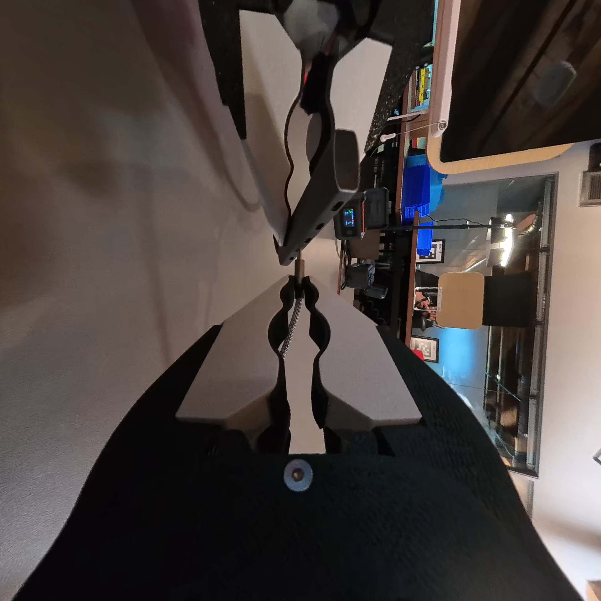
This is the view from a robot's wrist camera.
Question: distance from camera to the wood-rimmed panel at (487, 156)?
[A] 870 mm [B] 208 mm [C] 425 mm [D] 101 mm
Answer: [C] 425 mm

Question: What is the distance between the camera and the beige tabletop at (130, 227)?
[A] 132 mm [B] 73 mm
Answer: [A] 132 mm

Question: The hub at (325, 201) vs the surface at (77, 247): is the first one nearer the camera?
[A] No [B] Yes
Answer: [B] Yes

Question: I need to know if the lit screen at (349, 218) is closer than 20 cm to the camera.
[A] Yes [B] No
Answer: [B] No

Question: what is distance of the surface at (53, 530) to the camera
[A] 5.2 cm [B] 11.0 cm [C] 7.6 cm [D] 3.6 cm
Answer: [B] 11.0 cm

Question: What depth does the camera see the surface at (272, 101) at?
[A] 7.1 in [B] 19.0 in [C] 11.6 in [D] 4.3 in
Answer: [D] 4.3 in

